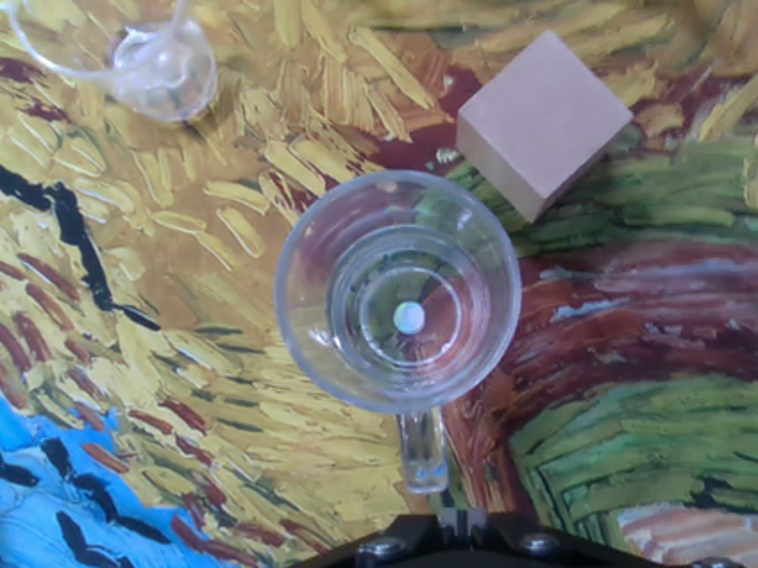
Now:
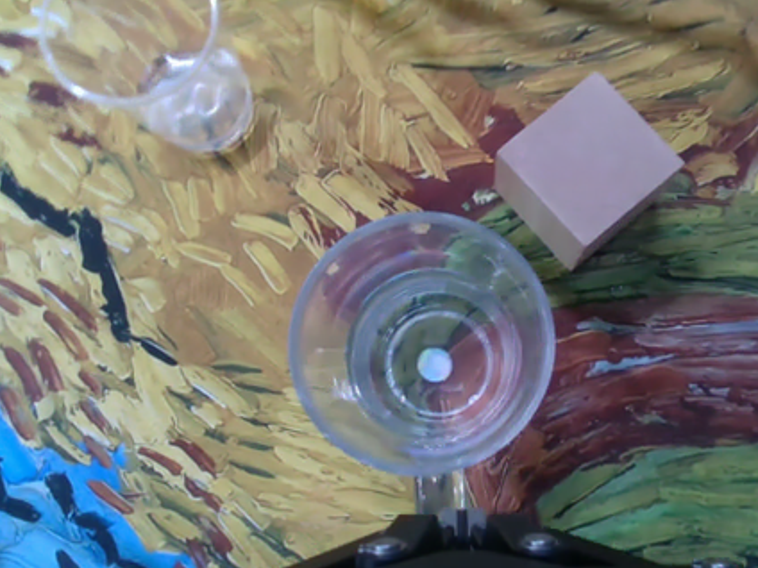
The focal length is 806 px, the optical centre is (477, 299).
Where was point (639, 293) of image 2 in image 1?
[596, 242]
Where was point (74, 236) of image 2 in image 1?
[50, 210]
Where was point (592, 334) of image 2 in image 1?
[555, 282]
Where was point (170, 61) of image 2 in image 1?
[133, 32]
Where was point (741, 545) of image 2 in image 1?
[698, 469]
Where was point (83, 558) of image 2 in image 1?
[82, 517]
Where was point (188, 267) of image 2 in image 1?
[164, 235]
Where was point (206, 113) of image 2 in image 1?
[173, 83]
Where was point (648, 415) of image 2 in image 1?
[609, 355]
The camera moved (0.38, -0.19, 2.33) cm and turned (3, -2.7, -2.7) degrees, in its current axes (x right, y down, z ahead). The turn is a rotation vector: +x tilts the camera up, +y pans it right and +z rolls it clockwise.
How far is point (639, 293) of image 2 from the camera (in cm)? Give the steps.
Match in image 1: (596, 242)
Lens distortion: small
Corrected for the turn = (596, 242) rotated by (-3, 2.7, 2.7) degrees = (636, 291)
Shift in x = 636 - 639 = -3 px, too small to triangulate
Depth by eye ~ 40.6 cm
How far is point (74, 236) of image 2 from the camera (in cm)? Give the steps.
Match in image 1: (50, 210)
Lens distortion: small
Corrected for the turn = (50, 210) rotated by (-3, 2.7, 2.7) degrees = (103, 236)
Shift in x = 103 - 74 = 29 px
Pixels from centre = 103 - 477 = -374 px
Depth = (focal length * move right - pixels from centre * move ahead) / shift = (806 * 0.38 - (-374) * 2.33) / 29 = (306.28 - (-871.42)) / 29 = 1177.7 / 29 = 40.6 cm
